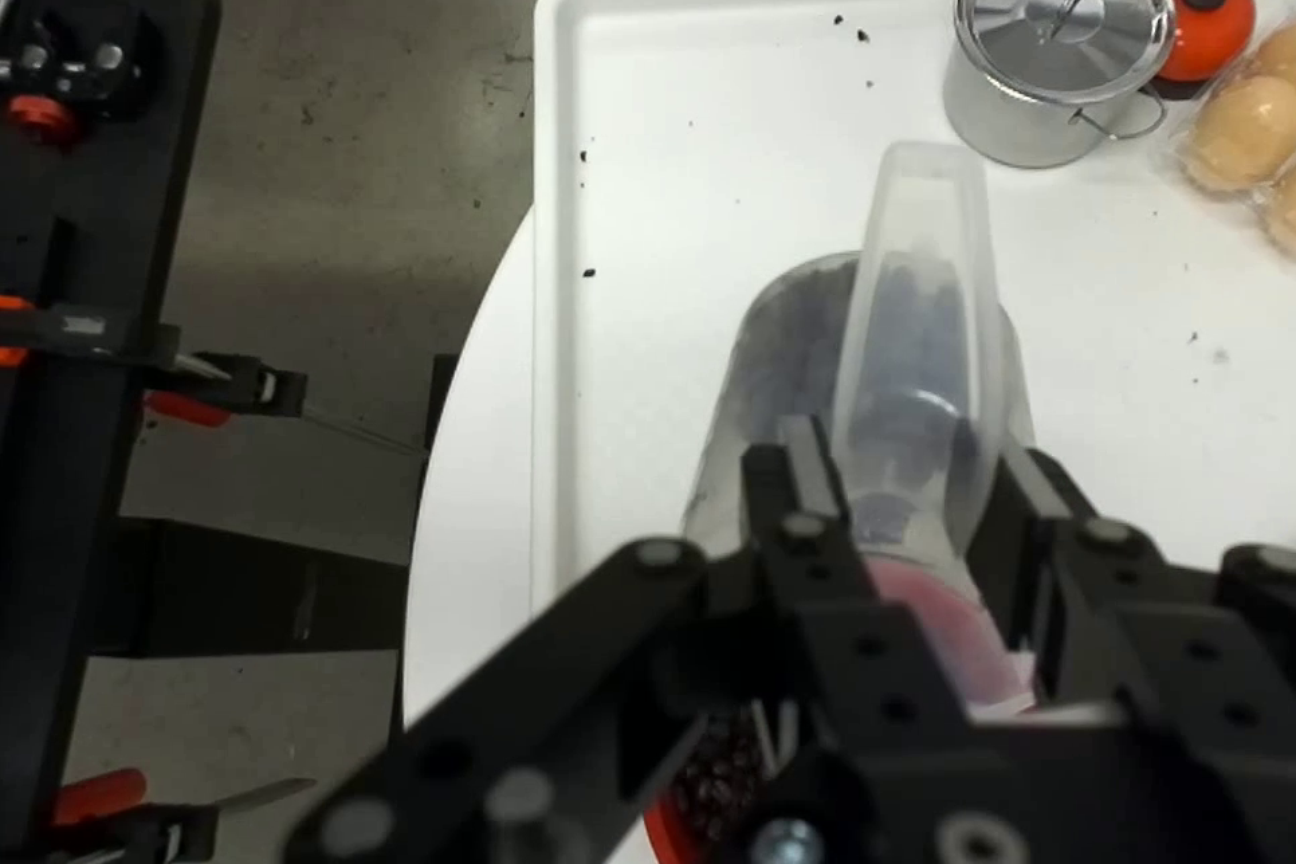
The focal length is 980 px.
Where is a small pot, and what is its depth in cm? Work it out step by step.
Pixel: (1063, 7)
Endpoints: (957, 40), (1169, 52)
Span in the image = sqrt((1169 - 957)^2 + (52 - 40)^2) = 212 px
True span ≈ 9.3 cm
Depth = focal length * true span / span in the image = 980 * 9.3 / 212 = 43.0 cm
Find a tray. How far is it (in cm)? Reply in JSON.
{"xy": [1260, 389], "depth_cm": 47.4}
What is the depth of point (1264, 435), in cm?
46.8
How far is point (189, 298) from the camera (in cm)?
130.5
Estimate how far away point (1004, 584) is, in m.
0.15
